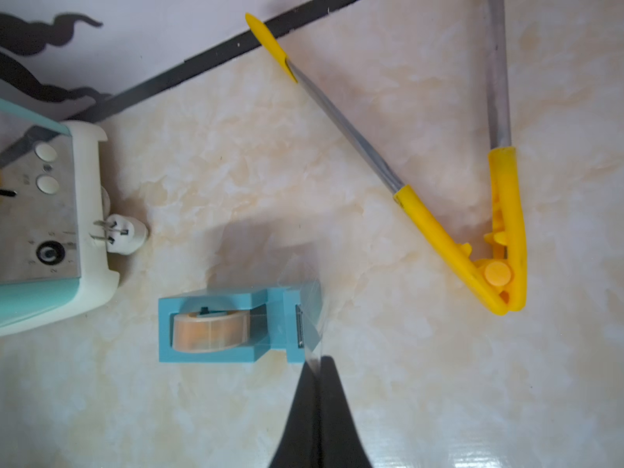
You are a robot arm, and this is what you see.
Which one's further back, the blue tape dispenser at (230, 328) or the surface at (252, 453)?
The surface at (252, 453)
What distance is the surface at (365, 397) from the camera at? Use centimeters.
21.2 centimeters
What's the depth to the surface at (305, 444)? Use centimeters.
6.4 centimeters
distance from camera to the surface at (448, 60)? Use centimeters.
20.8 centimeters
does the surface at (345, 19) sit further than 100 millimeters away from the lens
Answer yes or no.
Yes
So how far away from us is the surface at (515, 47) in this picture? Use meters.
0.196 meters
